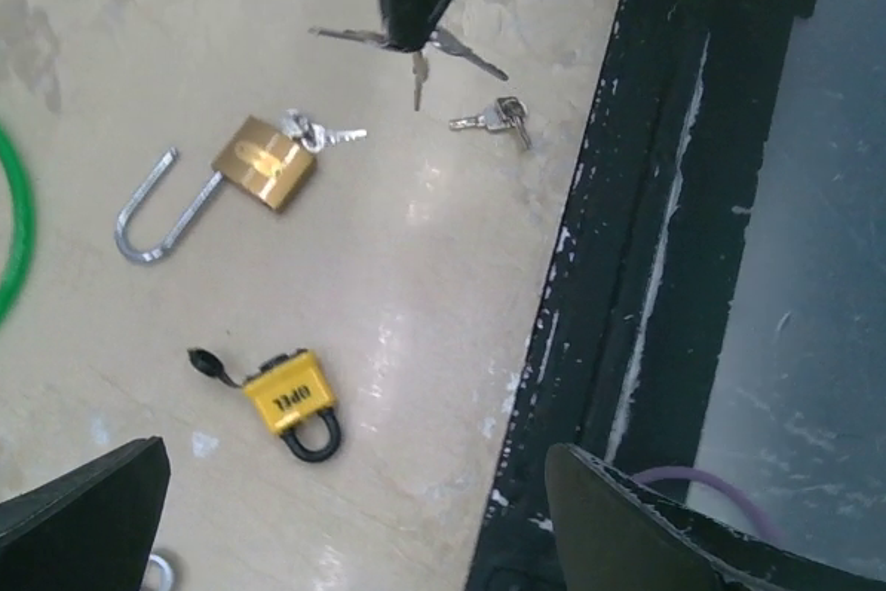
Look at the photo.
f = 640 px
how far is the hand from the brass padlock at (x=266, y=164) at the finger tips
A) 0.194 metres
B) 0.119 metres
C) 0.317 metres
C
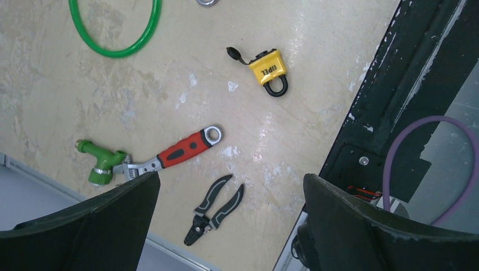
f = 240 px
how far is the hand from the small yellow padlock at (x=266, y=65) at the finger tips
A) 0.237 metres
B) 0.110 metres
A
